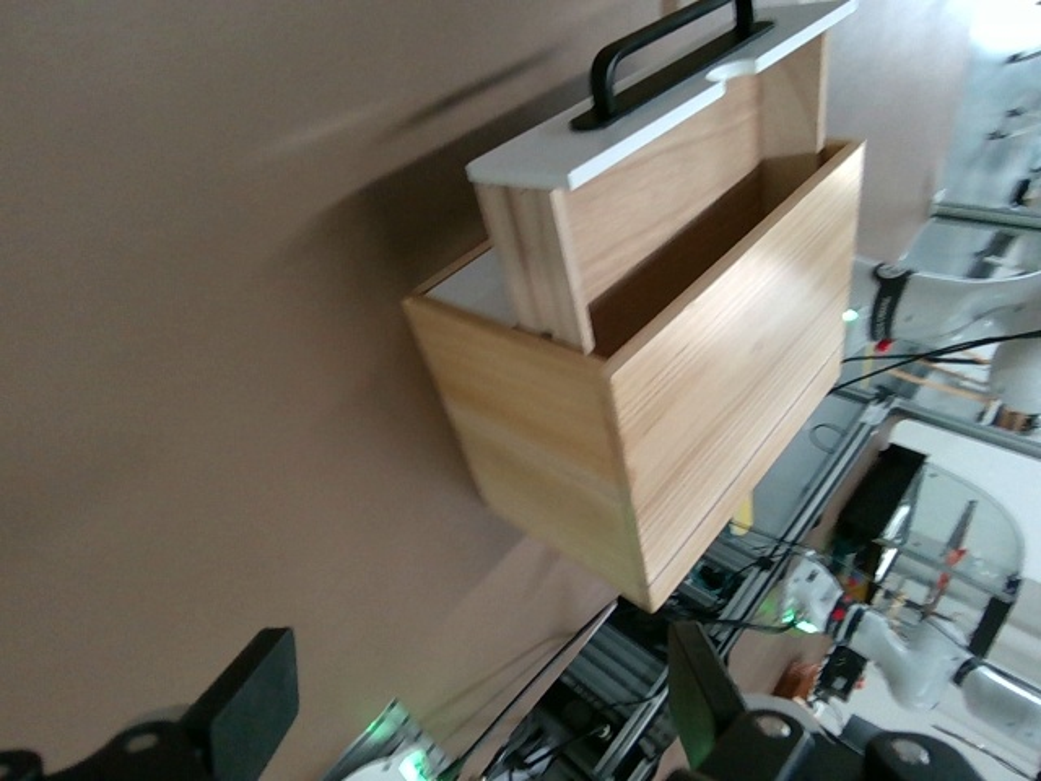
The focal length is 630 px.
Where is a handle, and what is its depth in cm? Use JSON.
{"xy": [612, 104], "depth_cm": 34.0}
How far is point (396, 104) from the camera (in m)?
0.43
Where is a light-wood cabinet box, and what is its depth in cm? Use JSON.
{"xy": [638, 345], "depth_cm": 37.3}
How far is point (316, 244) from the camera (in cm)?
42.0
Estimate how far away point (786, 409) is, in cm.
57.5
